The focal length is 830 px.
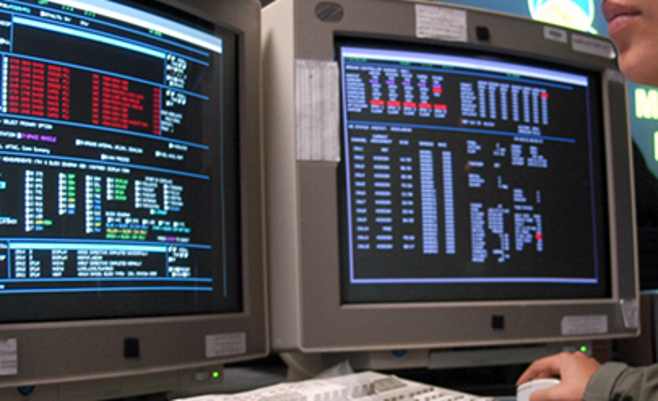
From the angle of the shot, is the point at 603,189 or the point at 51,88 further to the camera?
the point at 603,189

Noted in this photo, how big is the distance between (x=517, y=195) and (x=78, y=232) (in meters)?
0.67

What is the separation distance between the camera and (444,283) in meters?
1.21

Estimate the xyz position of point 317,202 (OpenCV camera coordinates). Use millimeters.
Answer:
(-14, 3, 1142)

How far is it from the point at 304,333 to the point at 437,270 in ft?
0.74

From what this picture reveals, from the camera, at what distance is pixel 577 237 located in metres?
1.33

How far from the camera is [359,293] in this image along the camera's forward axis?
116cm

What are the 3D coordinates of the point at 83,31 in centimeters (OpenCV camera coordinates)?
(-27, -18, 94)

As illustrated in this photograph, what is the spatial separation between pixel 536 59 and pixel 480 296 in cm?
40

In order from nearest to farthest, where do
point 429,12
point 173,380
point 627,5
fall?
point 627,5 < point 173,380 < point 429,12

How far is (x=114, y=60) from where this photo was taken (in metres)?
0.96

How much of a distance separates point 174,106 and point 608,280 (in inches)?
30.4

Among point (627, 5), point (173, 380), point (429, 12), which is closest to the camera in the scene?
point (627, 5)

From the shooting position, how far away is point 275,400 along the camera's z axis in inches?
32.6

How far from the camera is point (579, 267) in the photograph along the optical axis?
1.33 metres

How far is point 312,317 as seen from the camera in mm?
1122

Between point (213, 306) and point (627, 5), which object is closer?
point (627, 5)

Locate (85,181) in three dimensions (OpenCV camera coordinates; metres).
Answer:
(-0.25, -0.02, 0.90)

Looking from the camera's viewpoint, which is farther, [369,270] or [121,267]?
[369,270]

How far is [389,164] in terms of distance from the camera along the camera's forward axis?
1.20 metres

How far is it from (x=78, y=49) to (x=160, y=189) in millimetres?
177

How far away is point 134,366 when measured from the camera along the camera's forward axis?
3.06ft

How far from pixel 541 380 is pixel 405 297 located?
222 millimetres
